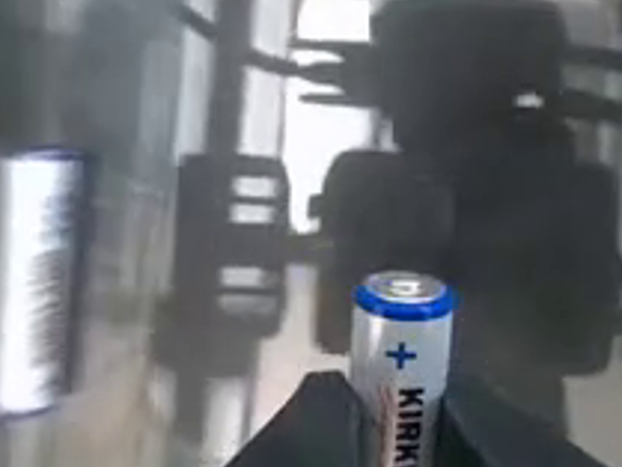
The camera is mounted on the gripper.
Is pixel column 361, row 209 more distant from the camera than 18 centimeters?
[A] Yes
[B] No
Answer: [B]
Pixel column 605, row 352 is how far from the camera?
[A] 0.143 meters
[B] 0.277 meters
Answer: [A]
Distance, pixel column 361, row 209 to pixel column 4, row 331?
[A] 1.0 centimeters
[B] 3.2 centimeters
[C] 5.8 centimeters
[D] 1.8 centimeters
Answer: [C]
